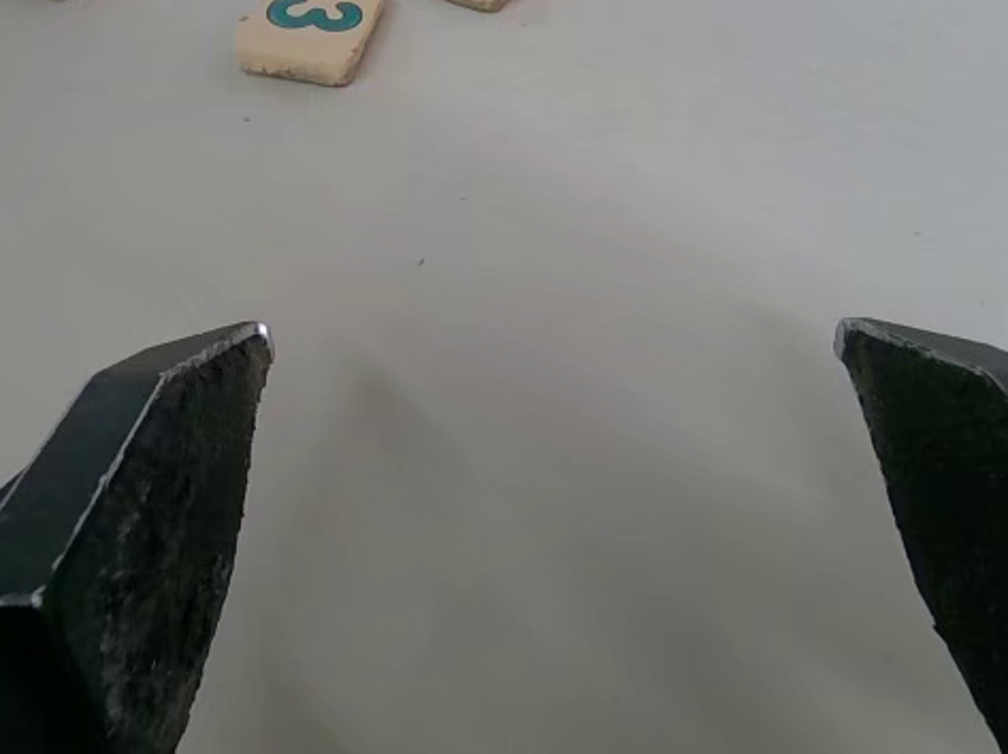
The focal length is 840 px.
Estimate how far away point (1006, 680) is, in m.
0.07
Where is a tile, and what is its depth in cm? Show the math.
Pixel: (312, 24)
Edge pixels: (245, 18), (369, 34)
Apparent size = √((369 − 245)² + (34 − 18)²) = 125 px
True size ≈ 2.8 cm
Depth = focal length × true size ÷ apparent size = 840 × 2.8 ÷ 125 = 18.8 cm
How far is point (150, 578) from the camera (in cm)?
6.7
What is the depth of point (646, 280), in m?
0.14
